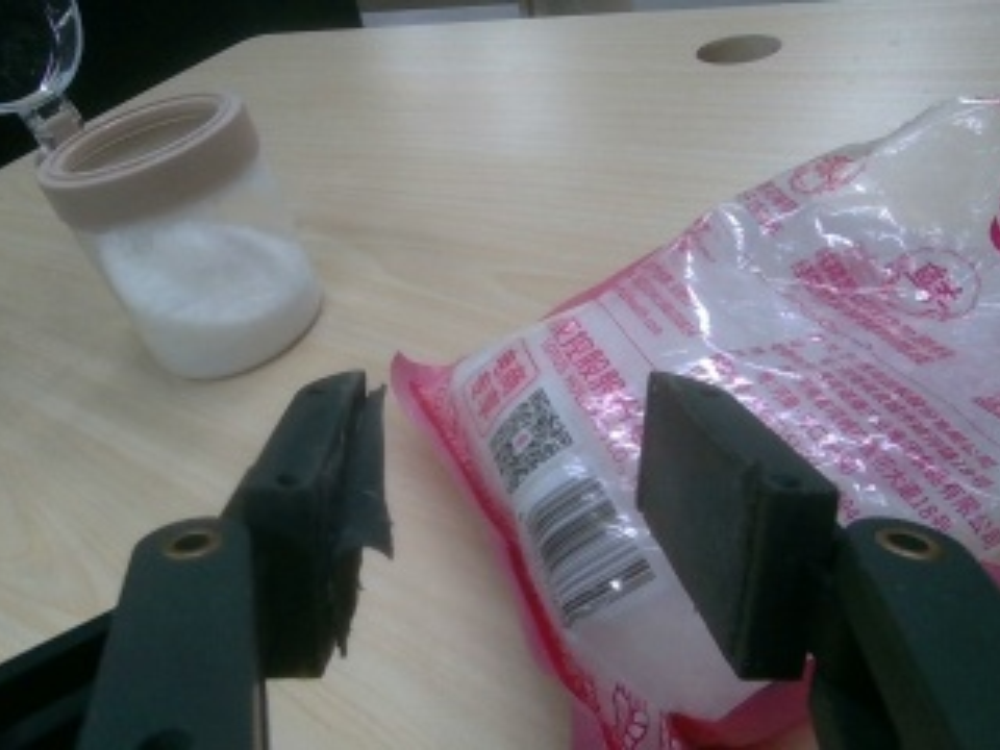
Does the width of the jar exceed 4 cm?
1) Yes 2) No
1)
If you measured straight from the pink-printed packet at (879,295) to the jar at (160,189) with a ruler, what would you get?
1) 12.0 cm 2) 6.7 cm 3) 21.6 cm 4) 38.9 cm
3)
I'm trying to figure out if the pink-printed packet or the jar is closer to the camera. Which?
1) the jar 2) the pink-printed packet
2)
Next: overall length of the jar.
1) 22.4 cm 2) 11.4 cm
2)
